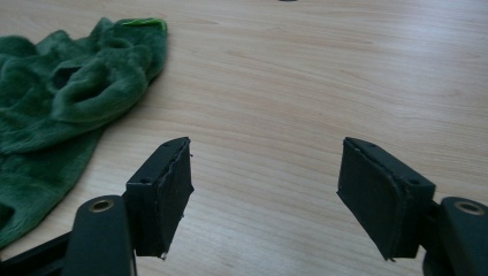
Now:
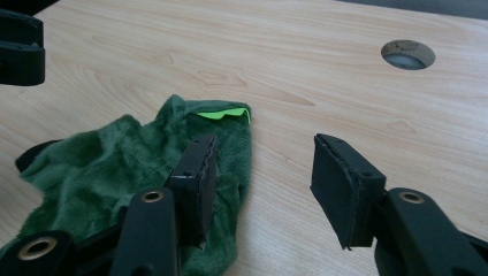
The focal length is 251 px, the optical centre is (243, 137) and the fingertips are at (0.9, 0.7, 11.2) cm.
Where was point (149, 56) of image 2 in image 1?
[83, 5]
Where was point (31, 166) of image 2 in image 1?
out of view
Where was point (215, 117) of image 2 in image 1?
[136, 23]
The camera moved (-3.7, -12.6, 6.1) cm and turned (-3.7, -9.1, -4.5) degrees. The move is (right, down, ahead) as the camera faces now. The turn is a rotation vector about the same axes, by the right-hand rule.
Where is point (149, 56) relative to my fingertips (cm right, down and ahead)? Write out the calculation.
Same point in image 1: (83, 5)
Lens distortion: small
Without the rotation = (83, 5) rotated by (3.7, 9.1, 4.5) degrees = (140, -15)
Shift in y = -15 - 56 = -71 px
Pixels from centre = -15 - 137 = -152 px
Depth = (focal length * move down - pixels from centre * move ahead) / shift = (251 * (-12.6) - (-152) * 6.1) / (-71) = (-3162.6 - (-927.2)) / (-71) = -2235.4 / (-71) = 31.5 cm
Right of the camera: about -11.9 cm
Down from the camera: about -10.2 cm
Offset = (right, down, depth) - fingertips = (-11.9, -10.2, 31.5) - (0.9, 0.7, 11.2) = (-12.8, -10.9, 20.3) cm
Between the fingers? no
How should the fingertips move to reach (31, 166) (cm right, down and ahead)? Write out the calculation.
Same point in image 1: out of view, so can't triangulate
Depth by eye: about 18.1 cm
Right of the camera: about -15.5 cm
Down from the camera: about 2.1 cm
Offset = (right, down, depth) - fingertips = (-15.5, 2.1, 18.1) - (0.9, 0.7, 11.2) = (-16.4, 1.4, 6.9) cm
Between the fingers? no
